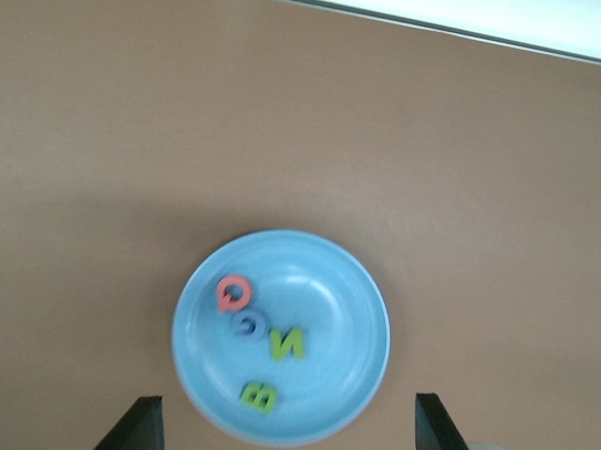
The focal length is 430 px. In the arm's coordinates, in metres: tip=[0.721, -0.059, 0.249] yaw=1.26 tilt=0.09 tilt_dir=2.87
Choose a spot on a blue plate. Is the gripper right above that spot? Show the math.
Blue plate: pixel (312, 289)
Spot straight below the gripper: (304, 301)
Error right in the picture ≈ 0.008 m
Error up in the picture ≈ 0.012 m
Picture right, in the arm's axes = (cos(yaw), sin(yaw)) = (cos(1.26), sin(1.26)) = (0.306, 0.952)
Picture up, in the arm's axes = (-sin(yaw), cos(yaw)) = (-0.952, 0.306)
Move = error right · picture right + error up · picture up = 0.008 · (0.306, 0.952) + 0.012 · (-0.952, 0.306) = (-0.009, 0.011) m
New position = tip + move = (0.721, -0.059) + (-0.009, 0.011) = (0.712, -0.048) m
Distance to move = √((-0.009)² + 0.011²) = 0.014 m
Lined up (within 0.02 m)? 0.014 < 0.02, so yes
